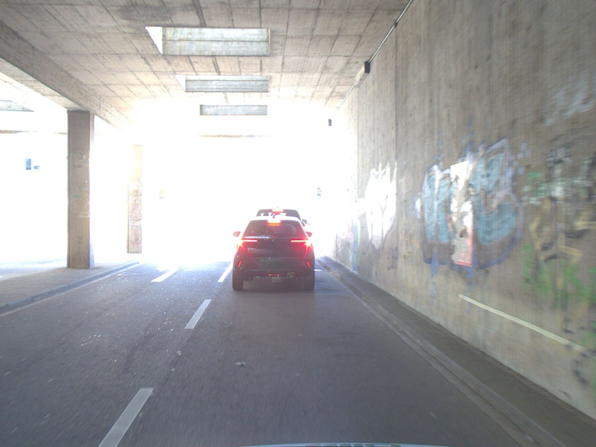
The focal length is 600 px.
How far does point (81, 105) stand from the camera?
15529mm

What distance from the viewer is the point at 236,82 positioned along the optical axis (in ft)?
56.0

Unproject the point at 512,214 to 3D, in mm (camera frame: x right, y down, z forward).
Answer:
(2131, -83, 5900)

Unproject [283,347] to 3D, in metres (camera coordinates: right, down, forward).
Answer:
(-0.17, 1.42, 7.25)

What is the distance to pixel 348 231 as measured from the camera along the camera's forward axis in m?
17.6

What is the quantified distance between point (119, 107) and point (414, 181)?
1200 cm

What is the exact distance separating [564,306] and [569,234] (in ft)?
1.85

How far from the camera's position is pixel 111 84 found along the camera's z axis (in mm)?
15805

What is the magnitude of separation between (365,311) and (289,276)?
345cm

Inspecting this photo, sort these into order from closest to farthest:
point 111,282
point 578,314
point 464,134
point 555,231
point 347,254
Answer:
point 578,314
point 555,231
point 464,134
point 111,282
point 347,254

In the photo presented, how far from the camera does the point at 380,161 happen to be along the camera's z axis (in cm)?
1277

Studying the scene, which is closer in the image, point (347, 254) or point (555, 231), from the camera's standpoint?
point (555, 231)

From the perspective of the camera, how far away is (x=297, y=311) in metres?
9.96

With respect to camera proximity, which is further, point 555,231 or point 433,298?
point 433,298

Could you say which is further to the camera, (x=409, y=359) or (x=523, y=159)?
(x=409, y=359)

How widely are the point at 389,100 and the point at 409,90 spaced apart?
1692 mm

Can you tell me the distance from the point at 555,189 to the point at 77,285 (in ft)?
35.3

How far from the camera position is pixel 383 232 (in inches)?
489

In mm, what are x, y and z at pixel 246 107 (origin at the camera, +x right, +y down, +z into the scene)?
(-1791, -3833, 20856)

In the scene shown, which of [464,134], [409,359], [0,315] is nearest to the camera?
[409,359]

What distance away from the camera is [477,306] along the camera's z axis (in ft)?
22.6

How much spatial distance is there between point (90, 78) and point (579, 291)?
13.5 meters

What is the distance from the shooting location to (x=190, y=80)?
55.7 ft
